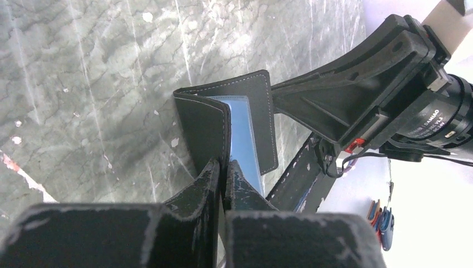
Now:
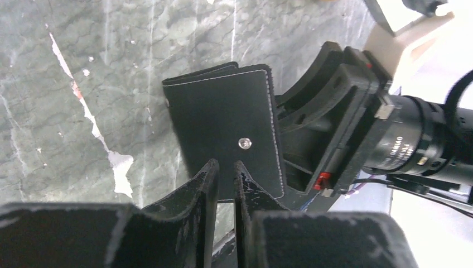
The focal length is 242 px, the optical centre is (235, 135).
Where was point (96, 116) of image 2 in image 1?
[43, 183]
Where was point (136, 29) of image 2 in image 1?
[67, 74]
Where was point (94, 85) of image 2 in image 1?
[31, 151]
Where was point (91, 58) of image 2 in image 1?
[18, 123]
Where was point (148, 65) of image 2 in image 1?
[92, 110]
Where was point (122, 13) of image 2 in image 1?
[44, 61]
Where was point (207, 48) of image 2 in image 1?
[158, 71]
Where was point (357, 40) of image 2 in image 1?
[324, 16]
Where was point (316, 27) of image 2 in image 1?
[276, 14]
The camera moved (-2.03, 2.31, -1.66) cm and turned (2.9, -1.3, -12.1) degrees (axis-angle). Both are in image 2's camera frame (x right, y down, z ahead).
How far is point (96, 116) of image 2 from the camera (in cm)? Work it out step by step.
Same point in image 1: (43, 183)
Lens distortion: small
Corrected for the turn = (43, 183) rotated by (-2.9, 1.3, 12.1) degrees = (44, 154)
Parallax in x = 44 - 96 = -52 px
Pixels from centre = 44 - 235 = -191 px
Depth = (focal length * move right - pixels from centre * move ahead) / parallax = (242 * (-2.03) - (-191) * (-1.66)) / (-52) = (-491.26 - 317.06) / (-52) = -808.32 / (-52) = 15.5 cm
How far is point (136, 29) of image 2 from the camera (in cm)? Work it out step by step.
Same point in image 1: (67, 74)
Lens distortion: small
Corrected for the turn = (67, 74) rotated by (-2.9, 1.3, 12.1) degrees = (92, 55)
Parallax in x = 92 - 136 = -44 px
Pixels from centre = 92 - 235 = -143 px
Depth = (focal length * move right - pixels from centre * move ahead) / parallax = (242 * (-2.03) - (-143) * (-1.66)) / (-44) = (-491.26 - 237.38) / (-44) = -728.64 / (-44) = 16.6 cm
